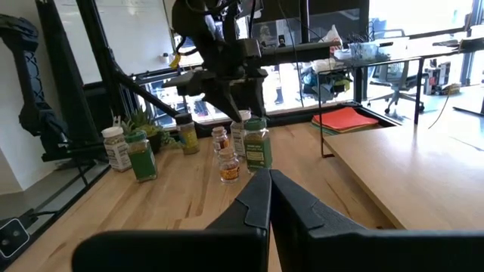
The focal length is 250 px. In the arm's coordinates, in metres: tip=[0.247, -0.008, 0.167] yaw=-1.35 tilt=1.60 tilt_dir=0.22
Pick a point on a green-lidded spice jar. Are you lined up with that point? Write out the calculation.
Green-lidded spice jar: at (258, 152)
Going straight down, the gripper lands: below the picture
Gap right in the picture ~ -0.004 m
Gap up in the picture ~ 0.357 m
Picture right, in the arm's axes = (cos(yaw), sin(yaw)) = (cos(-1.35), sin(-1.35)) = (0.219, -0.976)
Picture up, in the arm's axes = (-sin(yaw), cos(yaw)) = (0.976, 0.219)
Move = gap right * picture right + gap up * picture up = -0.004 * (0.219, -0.976) + 0.357 * (0.976, 0.219) = (0.348, 0.082) m
New position = tip + move = (0.247, -0.008) + (0.348, 0.082) = (0.595, 0.074) m
Length of the move = sqrt(0.348**2 + 0.082**2) = 0.358 m
Lined up (within 0.02 m)? 0.358 >= 0.02, so no
